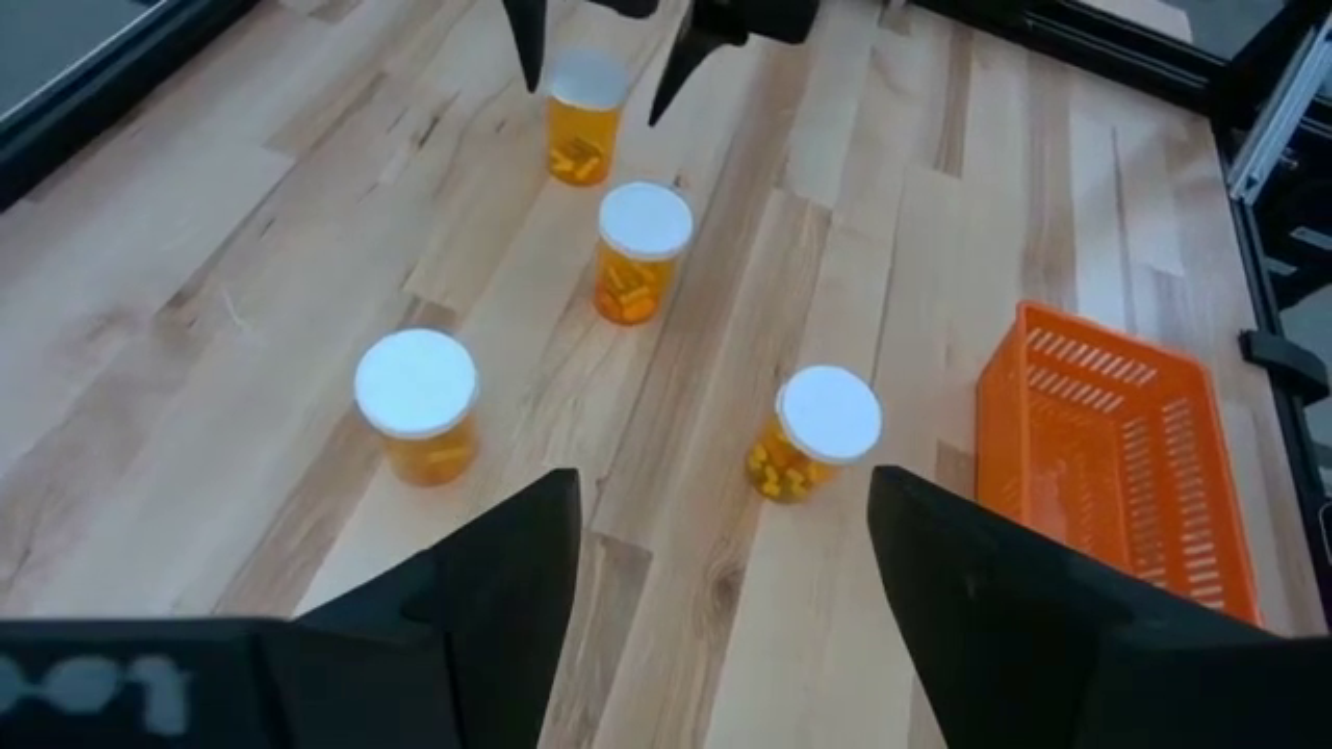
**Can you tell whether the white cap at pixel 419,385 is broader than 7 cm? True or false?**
false

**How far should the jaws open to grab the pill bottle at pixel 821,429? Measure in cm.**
3.7 cm

